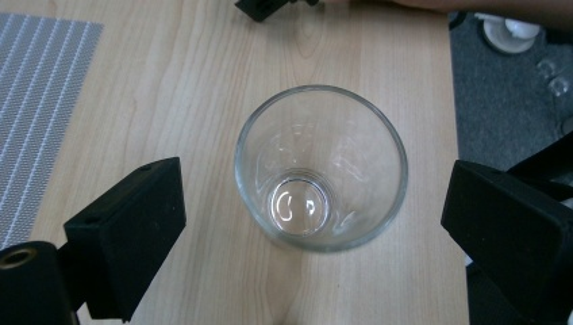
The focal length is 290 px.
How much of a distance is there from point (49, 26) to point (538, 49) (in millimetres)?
1310

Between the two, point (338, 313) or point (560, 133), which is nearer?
point (338, 313)

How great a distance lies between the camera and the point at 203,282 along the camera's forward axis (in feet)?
0.632

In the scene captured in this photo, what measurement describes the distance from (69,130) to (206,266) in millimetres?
146

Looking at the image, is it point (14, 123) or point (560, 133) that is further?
point (560, 133)

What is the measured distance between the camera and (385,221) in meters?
0.102

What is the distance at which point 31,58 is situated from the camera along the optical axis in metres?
0.236

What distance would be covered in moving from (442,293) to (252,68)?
218mm

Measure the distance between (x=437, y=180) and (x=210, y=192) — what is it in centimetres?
16.8

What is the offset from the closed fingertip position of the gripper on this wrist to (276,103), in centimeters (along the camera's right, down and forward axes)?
(-1.4, -3.1, 0.4)

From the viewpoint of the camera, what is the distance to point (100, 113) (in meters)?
0.225

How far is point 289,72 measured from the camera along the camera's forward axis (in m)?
0.242

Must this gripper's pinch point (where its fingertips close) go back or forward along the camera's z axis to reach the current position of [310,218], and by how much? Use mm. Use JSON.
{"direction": "forward", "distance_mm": 93}

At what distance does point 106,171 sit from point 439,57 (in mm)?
284

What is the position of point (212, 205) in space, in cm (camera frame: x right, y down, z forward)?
(-5.2, 3.0, 20.8)

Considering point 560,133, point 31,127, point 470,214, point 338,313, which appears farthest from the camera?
point 560,133

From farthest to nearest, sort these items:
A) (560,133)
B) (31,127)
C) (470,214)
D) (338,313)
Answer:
(560,133) > (31,127) > (338,313) > (470,214)

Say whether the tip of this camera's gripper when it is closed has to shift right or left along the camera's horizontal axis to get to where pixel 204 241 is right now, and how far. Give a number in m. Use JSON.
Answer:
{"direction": "left", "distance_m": 0.066}

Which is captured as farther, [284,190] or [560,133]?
[560,133]

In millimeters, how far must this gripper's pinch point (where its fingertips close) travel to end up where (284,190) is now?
100

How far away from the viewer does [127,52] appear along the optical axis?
0.794 feet

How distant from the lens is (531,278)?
0.217 ft

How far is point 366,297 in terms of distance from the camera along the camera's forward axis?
0.636 ft

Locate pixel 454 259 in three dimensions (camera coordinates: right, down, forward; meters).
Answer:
(0.117, 0.067, 0.203)

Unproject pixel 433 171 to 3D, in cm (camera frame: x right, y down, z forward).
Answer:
(11.1, 0.6, 22.1)

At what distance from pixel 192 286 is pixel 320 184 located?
110 millimetres

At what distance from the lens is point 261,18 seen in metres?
0.246
